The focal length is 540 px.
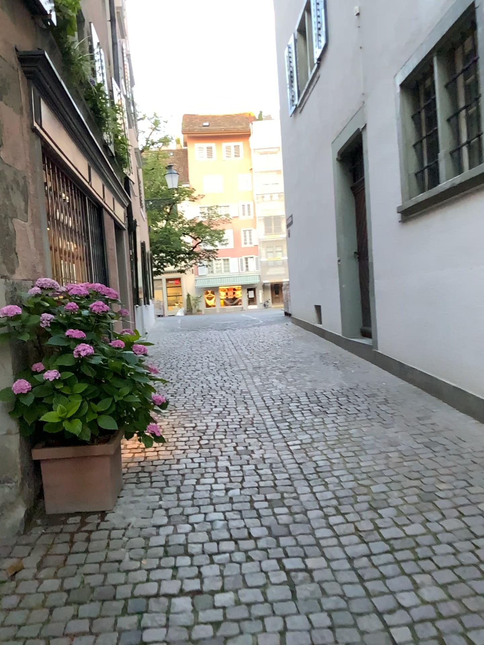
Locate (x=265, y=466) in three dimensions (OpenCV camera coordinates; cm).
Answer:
(16, 102, 362)

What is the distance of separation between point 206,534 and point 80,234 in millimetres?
2915

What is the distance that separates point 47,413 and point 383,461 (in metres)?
2.14

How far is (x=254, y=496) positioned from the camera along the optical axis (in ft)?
10.3

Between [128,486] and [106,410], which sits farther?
[128,486]

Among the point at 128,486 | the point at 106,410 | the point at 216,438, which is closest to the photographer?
the point at 106,410

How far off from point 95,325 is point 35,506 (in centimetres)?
105

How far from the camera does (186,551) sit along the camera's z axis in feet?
8.40

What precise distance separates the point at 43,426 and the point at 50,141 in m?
2.02

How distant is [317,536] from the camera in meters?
2.65

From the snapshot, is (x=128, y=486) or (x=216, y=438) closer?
(x=128, y=486)

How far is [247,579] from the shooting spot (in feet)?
7.62

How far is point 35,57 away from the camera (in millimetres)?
3314

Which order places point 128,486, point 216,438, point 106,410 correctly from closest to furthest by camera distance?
point 106,410, point 128,486, point 216,438

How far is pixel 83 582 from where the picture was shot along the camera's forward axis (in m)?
2.34

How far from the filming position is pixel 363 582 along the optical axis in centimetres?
226

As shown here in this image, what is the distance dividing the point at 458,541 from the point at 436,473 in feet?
2.60

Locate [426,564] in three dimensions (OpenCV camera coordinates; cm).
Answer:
(81, 109, 234)

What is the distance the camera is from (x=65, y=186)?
169 inches

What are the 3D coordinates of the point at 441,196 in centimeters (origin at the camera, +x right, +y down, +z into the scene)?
(170, -101, 456)

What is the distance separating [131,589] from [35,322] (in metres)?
1.36

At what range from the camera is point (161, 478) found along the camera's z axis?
347 centimetres
